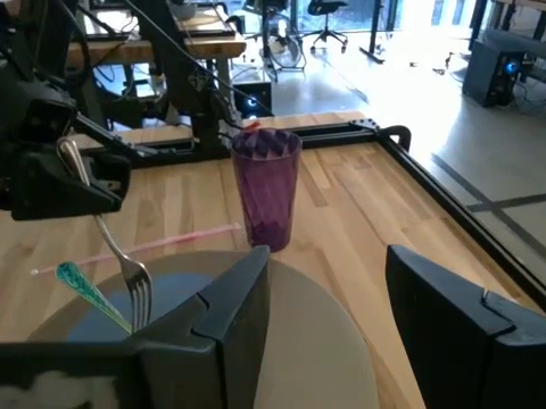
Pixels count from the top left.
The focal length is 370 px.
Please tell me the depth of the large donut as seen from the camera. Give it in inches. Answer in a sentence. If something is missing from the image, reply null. null
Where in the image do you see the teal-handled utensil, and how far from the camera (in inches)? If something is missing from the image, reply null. (89, 289), 14.8 inches
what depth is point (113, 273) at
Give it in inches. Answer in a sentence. Along the camera's viewing axis, point (113, 273) is 20.0 inches out.
